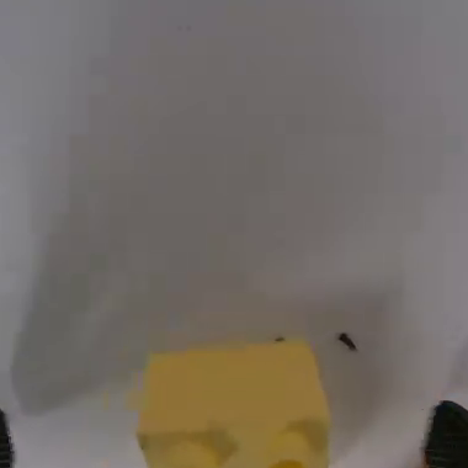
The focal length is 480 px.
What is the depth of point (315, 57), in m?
0.066
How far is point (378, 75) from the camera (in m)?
0.068
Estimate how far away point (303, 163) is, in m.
0.075
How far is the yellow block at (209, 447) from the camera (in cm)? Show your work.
Real span ≈ 2.9 cm
Endpoints: (143, 455), (327, 434)
Span in pixels = sqrt((327 - 143)^2 + (455 - 434)^2) = 185 px
Depth = focal length * real span / span in pixels = 480 * 2.9 / 185 = 7.5 cm
